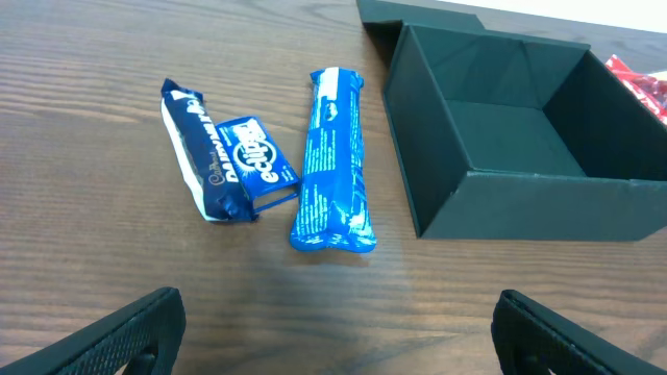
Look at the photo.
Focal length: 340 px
**Question:** First claim: the red packet at (x=644, y=84) is nearer the camera than the blue Eclipse pack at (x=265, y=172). Second claim: the blue Eclipse pack is nearer the camera than the red packet at (x=644, y=84). Which is true, the second claim or the first claim?
**Answer:** the second claim

**Question:** Would pushing the red packet at (x=644, y=84) to the left, as seen from the camera, move it toward the blue packet at (x=331, y=223)?
**Answer:** yes

**Question:** If the image is turned a quarter turn clockwise, does the blue Eclipse pack end up higher or lower than the red packet at (x=644, y=84)?
**Answer:** higher

**Question:** Reading the picture upward from its lower edge, which comes last, the red packet at (x=644, y=84) or the blue Eclipse pack?
**Answer:** the red packet

**Question:** A robot reported the red packet at (x=644, y=84) as the more distant object compared with the blue Eclipse pack. Was that report accurate?
**Answer:** yes

